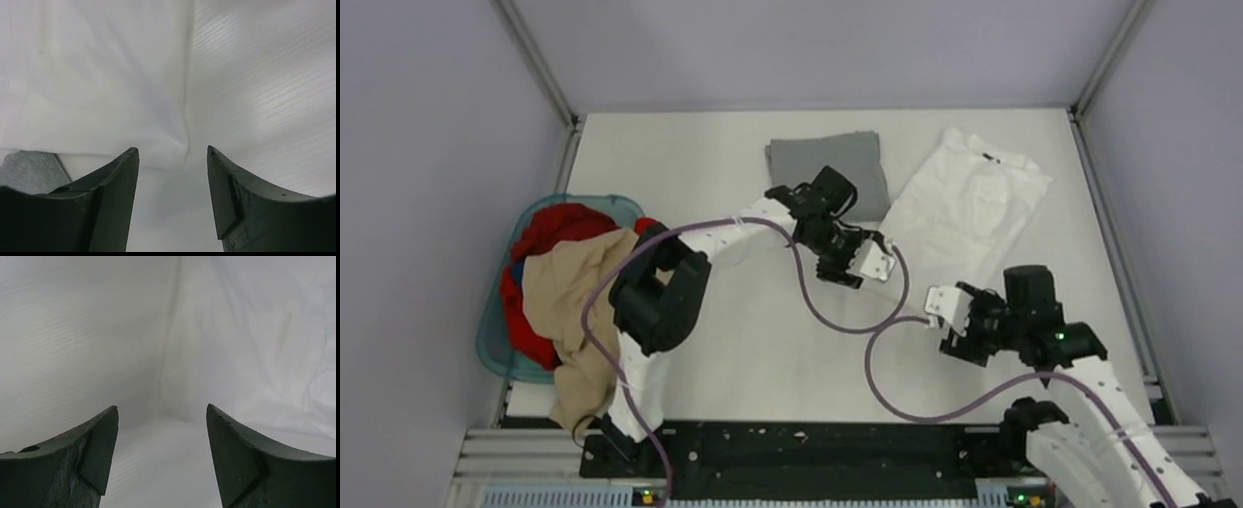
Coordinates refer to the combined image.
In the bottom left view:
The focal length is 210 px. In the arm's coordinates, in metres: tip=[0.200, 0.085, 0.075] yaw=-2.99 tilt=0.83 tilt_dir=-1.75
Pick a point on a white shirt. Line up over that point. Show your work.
White shirt: at (252, 345)
Going straight down, the gripper lands at: (141, 396)
Gap right in the image ~ 0.133 m
Gap up in the image ~ 0.057 m
Image right, in the arm's axes = (cos(yaw), sin(yaw)) = (cos(-2.99), sin(-2.99)) = (-0.989, -0.151)
Image up, in the arm's axes = (-sin(yaw), cos(yaw)) = (0.151, -0.989)
Move = gap right * image right + gap up * image up = 0.133 * (-0.989, -0.151) + 0.057 * (0.151, -0.989) = (-0.123, -0.076) m
New position = tip + move = (0.200, 0.085) + (-0.123, -0.076) = (0.077, 0.009) m
Length of the move = sqrt((-0.123)**2 + (-0.076)**2) = 0.145 m
Already lined up (within 0.02 m)? 0.145 >= 0.02, so no
